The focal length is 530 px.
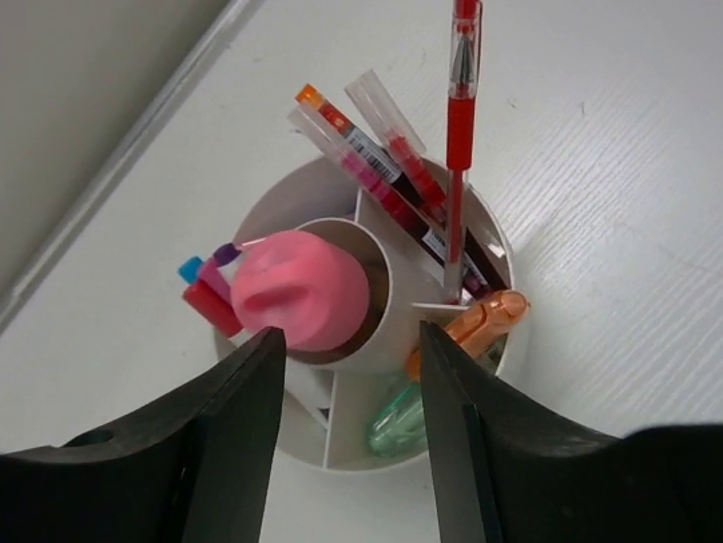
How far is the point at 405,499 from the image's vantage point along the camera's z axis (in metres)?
0.30

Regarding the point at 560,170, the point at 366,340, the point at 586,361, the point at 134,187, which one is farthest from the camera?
the point at 134,187

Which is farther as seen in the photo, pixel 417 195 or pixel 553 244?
pixel 553 244

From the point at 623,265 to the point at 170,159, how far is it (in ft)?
1.13

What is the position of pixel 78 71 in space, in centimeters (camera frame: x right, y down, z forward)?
(-22.3, -15.7, 41.5)

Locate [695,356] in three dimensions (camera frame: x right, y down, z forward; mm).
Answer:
(167, 43, 259)

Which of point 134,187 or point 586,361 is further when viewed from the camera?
point 134,187

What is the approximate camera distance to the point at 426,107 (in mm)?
349

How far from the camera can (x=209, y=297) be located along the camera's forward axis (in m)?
0.24

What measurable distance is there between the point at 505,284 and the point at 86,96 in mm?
375

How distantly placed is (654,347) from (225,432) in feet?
0.81

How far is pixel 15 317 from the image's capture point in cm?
46.8

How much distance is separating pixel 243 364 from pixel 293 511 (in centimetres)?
24.9

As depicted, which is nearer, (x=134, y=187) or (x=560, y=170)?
(x=560, y=170)

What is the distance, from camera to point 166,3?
1.407 ft

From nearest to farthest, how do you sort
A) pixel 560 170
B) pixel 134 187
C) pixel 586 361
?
1. pixel 586 361
2. pixel 560 170
3. pixel 134 187

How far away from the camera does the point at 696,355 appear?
0.26m

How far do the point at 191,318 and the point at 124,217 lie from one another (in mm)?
119

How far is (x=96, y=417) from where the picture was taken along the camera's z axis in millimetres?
405

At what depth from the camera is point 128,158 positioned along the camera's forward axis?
454 millimetres

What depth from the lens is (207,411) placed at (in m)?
0.09

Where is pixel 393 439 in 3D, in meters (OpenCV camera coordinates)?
(0.014, 0.075, 0.237)

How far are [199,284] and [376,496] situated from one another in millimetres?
165
